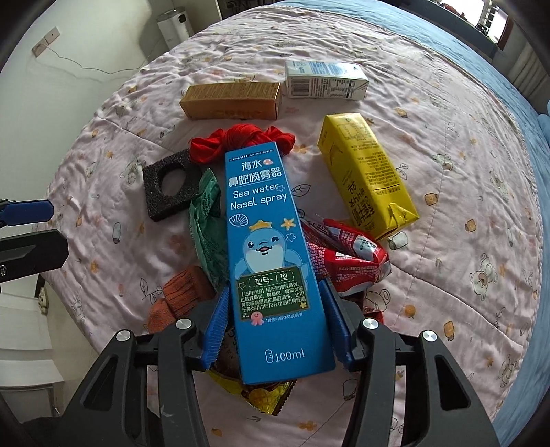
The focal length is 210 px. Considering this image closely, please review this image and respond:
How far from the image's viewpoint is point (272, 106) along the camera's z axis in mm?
211

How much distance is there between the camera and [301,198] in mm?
202

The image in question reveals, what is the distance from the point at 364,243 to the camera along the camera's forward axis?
141 millimetres

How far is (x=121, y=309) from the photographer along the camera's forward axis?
0.629 ft

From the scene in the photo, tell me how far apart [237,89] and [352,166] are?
0.541 feet

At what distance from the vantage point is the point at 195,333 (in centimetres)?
7.5

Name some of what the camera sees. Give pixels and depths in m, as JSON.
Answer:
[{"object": "green wrapper", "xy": [206, 227], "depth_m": 0.165}, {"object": "gold wrapper", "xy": [268, 395], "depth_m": 0.130}, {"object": "yellow carton", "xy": [368, 175], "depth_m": 0.151}, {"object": "white carton", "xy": [325, 84], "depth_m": 0.220}, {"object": "tan box", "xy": [232, 100], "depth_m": 0.208}, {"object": "blue nasal spray box", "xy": [272, 254], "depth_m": 0.115}]

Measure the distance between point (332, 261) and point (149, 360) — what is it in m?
0.126

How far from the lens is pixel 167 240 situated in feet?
0.661

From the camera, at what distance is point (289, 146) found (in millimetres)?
199

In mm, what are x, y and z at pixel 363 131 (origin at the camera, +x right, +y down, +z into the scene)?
(81, -90, 164)

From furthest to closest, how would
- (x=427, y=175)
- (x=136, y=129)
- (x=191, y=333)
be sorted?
(x=136, y=129) > (x=427, y=175) > (x=191, y=333)

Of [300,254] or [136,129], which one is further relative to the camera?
[136,129]

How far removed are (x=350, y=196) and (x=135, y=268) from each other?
240mm

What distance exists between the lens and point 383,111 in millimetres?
235

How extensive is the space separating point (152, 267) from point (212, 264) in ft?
0.313

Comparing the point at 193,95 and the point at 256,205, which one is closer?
the point at 256,205

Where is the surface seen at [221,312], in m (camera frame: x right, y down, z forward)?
(-0.025, 0.039, 0.093)
